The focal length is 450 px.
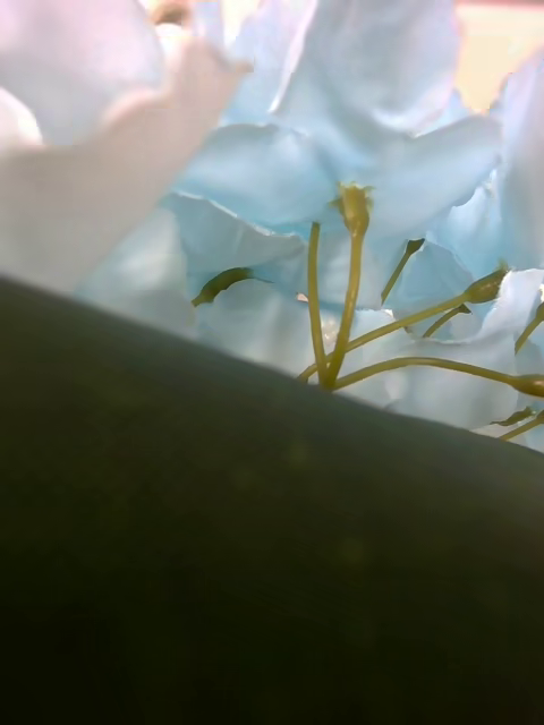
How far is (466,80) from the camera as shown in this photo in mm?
300

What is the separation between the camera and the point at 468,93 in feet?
0.976
